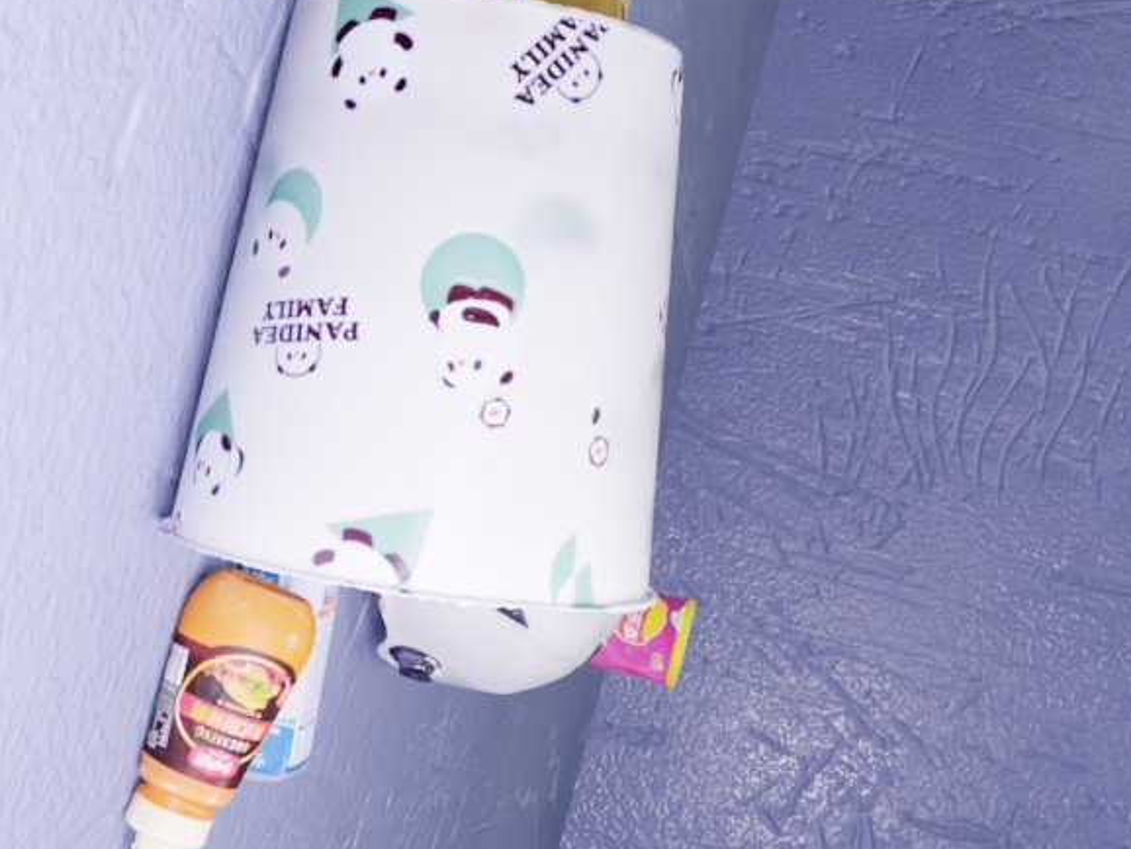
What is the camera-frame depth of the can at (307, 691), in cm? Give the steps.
Opposite edges: (299, 576), (285, 778)
Real size parallel to the image plane ≈ 10.9 cm
Size in the image = √((299 - 285)² + (778 - 576)²) = 202 px
Focal length ≈ 1800 px
Depth = focal length × real size / size in the image = 1800 × 10.9 / 202 = 97.1 cm
